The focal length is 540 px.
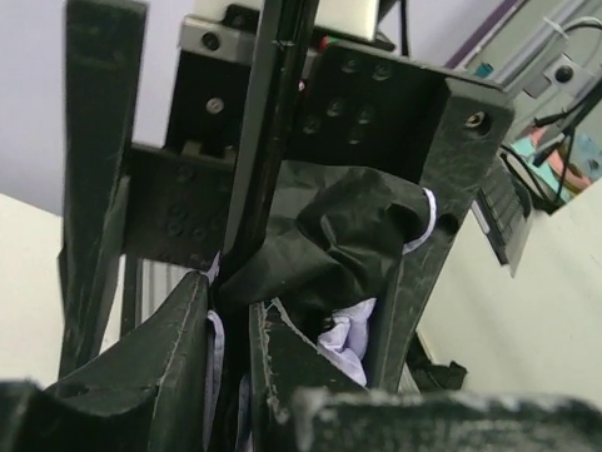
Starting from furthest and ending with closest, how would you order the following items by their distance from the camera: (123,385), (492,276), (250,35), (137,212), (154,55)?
(492,276) > (154,55) > (137,212) > (250,35) > (123,385)

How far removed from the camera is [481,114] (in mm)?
166

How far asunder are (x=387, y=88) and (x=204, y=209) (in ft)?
0.250

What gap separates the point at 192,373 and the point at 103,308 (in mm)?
94

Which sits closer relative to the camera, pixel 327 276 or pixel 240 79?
pixel 327 276

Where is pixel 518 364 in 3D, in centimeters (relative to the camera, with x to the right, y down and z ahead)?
(93.1, 59.9, 242.3)

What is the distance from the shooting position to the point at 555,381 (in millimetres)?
2297

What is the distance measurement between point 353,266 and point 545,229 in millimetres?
2687

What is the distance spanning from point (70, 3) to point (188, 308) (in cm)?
9.3

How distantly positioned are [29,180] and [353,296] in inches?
29.80

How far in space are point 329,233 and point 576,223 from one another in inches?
104.26

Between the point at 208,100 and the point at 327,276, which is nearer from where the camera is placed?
the point at 327,276

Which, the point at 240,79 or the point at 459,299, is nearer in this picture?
the point at 240,79

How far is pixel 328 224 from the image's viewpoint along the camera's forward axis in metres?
0.142

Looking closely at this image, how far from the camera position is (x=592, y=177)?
2.503m

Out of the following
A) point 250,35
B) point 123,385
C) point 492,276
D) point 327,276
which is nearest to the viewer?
point 123,385

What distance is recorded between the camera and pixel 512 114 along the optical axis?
0.167 meters

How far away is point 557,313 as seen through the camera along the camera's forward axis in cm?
239.6

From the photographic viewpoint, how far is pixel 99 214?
0.155m

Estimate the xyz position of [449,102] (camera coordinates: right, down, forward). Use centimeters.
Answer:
(4.3, -3.6, 16.4)

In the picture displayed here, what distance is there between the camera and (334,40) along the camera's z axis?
0.544ft

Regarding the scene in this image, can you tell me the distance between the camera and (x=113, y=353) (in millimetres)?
87

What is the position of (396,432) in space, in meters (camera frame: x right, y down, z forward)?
(0.005, 0.012, 0.032)
